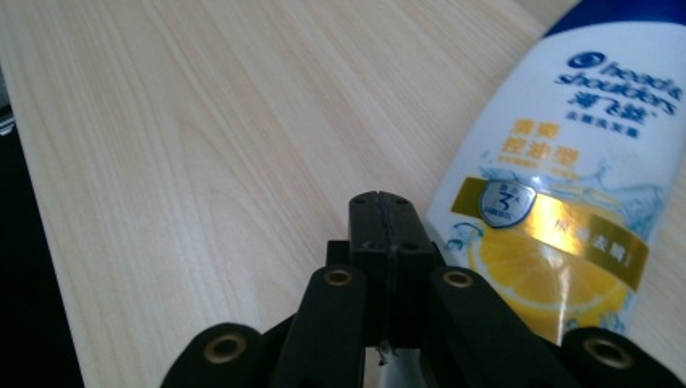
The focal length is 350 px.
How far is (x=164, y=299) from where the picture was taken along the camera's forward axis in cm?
13.0

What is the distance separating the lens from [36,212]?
0.157 meters

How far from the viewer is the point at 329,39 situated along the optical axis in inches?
6.67

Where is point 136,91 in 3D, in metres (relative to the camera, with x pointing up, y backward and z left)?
(0.049, -0.168, 0.099)

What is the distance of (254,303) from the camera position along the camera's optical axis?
126 millimetres

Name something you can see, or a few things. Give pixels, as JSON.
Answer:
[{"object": "bottle", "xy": [567, 170]}]

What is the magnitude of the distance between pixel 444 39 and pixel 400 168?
2.76 inches

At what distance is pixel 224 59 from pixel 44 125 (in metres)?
0.091

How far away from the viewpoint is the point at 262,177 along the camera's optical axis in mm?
145

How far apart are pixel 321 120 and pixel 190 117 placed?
0.061 meters

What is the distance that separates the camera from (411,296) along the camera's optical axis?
0.075 meters

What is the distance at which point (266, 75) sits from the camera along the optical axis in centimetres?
16.5

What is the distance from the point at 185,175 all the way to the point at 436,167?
0.341 feet

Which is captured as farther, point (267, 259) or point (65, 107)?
point (65, 107)

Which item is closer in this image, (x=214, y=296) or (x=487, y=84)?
(x=214, y=296)

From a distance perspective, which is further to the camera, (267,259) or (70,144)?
(70,144)

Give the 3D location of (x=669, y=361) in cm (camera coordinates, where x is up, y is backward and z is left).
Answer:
(-5.2, -10.8, -10.1)

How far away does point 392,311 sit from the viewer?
75 millimetres
